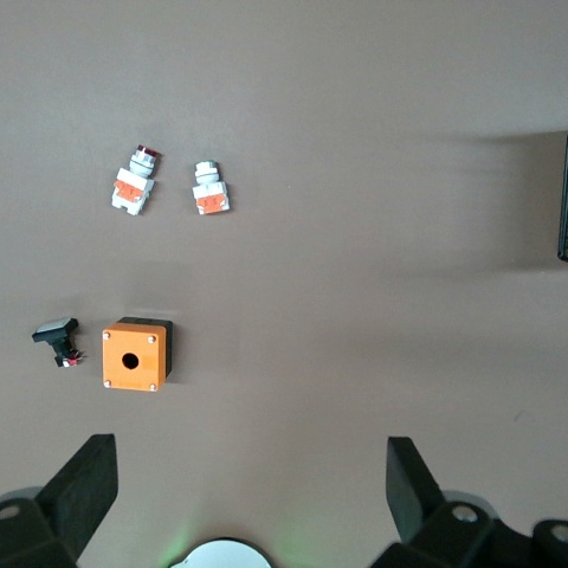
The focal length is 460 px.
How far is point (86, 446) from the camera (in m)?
0.140
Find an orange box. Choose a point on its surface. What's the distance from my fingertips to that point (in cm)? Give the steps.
Where the fingertips would meet: pixel (251, 462), depth ≈ 16.4 cm
Orange box: pixel (139, 342), depth ≈ 57.1 cm
Forward = object depth - fingertip depth = 57.1 - 16.4 = 40.7 cm
Right of the fingertips ≈ -16.6 cm
Down from the fingertips ≈ 0.5 cm
Total distance = sqrt(forward^2 + right^2 + down^2) = sqrt(40.7^2 + (-16.6)^2 + 0.5^2) = 44.0 cm
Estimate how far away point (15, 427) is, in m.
0.673
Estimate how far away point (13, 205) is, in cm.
60.5
